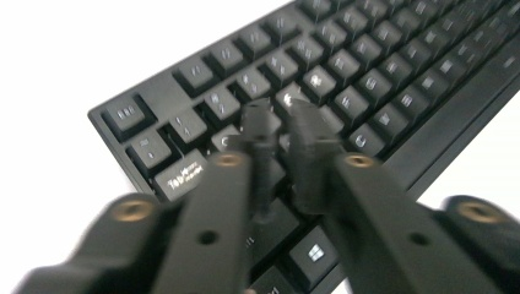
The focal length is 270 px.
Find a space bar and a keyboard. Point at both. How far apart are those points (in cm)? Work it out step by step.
Space bar: pixel (416, 156), depth: about 12.8 cm
Keyboard: pixel (404, 65), depth: about 14.6 cm
Difference across the image: about 5.0 cm
Depth difference = 14.6 - 12.8 = 1.8 cm
Total distance = sqrt(difference across the image^2 + depth difference^2) = sqrt(5.0^2 + 1.8^2) = 5.3 cm
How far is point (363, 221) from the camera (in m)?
0.06
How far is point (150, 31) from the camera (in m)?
0.17
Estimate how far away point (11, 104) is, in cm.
13.7
